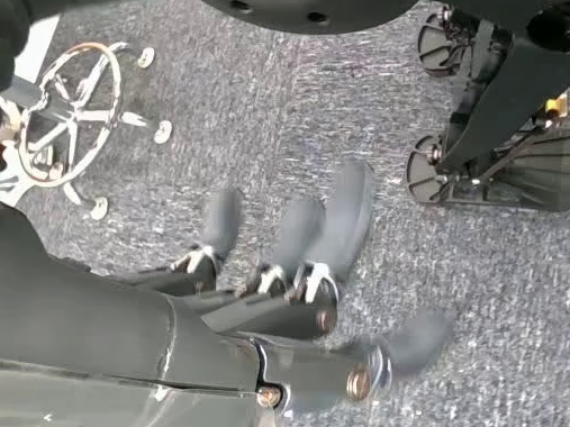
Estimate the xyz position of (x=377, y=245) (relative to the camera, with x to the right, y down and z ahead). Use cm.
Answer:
(13.0, 4.5, 67.1)

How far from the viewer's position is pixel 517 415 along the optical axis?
524mm

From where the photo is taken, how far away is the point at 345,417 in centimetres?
64.2

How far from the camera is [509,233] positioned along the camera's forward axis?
57.1 cm

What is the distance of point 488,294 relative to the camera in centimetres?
57.0

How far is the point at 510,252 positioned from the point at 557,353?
124 millimetres

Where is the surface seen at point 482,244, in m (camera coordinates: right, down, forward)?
(0.248, 0.039, 0.587)

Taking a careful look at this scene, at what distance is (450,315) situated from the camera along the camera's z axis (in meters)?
0.591

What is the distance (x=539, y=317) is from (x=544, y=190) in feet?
0.491

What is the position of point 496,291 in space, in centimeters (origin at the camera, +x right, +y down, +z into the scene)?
(25.6, 9.5, 56.6)

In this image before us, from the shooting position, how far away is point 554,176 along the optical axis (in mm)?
549

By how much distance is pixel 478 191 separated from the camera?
592 mm

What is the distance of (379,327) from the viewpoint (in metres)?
0.642

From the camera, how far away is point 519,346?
537 mm
